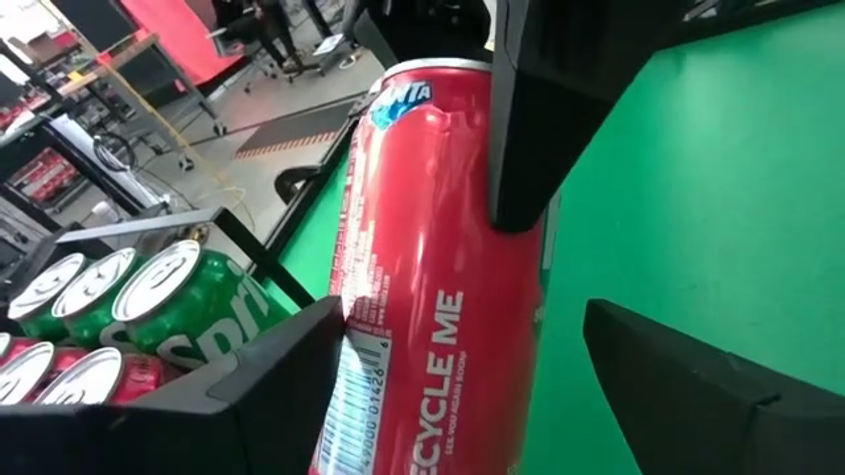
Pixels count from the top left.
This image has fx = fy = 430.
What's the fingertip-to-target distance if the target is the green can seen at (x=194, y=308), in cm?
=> 16.4
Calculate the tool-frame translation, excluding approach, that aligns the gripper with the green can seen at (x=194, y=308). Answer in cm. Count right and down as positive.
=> (-12.7, 4.9)
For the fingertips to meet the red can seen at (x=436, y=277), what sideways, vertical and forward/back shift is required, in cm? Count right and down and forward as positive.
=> (-0.8, -1.2, -0.4)
